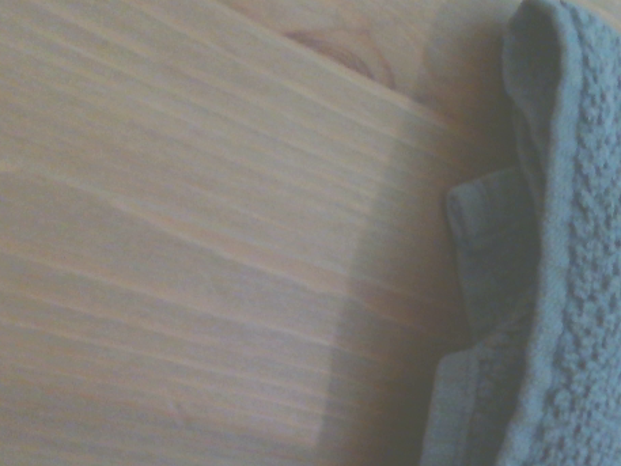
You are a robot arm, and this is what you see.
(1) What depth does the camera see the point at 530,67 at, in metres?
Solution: ~0.20 m
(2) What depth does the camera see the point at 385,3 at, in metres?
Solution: ~0.20 m
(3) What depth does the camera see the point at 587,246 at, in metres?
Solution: ~0.18 m
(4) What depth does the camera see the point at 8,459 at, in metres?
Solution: ~0.14 m
